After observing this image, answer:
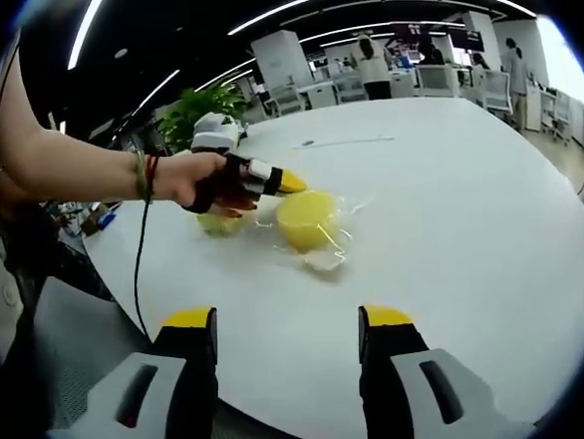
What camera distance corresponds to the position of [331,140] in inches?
22.04

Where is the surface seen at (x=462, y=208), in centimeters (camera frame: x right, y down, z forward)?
(23.6, -1.5, 22.0)

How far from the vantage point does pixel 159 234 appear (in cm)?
45.4

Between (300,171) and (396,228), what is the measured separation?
0.888 ft

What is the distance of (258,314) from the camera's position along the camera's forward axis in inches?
8.32

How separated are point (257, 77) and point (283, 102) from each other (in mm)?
2721

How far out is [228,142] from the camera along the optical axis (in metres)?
0.279

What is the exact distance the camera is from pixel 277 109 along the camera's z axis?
3.223 m

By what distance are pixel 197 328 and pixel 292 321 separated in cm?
13.3

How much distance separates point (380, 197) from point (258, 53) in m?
6.121

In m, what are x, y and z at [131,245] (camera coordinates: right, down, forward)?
(-0.460, 0.078, 0.472)

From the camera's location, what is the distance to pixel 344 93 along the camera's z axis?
2696mm

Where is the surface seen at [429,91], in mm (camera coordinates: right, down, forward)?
(1574, -1451, 1688)

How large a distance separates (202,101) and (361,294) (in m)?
0.816

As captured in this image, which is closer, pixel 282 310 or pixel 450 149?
pixel 282 310

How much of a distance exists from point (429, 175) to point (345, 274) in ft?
0.778

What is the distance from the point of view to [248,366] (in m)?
0.164

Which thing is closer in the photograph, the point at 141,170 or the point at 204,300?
the point at 141,170

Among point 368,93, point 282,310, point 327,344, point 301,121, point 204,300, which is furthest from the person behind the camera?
point 368,93

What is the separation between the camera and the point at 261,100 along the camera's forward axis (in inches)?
190.85

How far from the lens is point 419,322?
0.480ft

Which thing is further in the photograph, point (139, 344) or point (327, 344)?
point (139, 344)

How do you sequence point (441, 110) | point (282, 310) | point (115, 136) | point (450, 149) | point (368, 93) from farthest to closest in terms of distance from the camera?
point (115, 136) > point (368, 93) > point (441, 110) > point (450, 149) > point (282, 310)
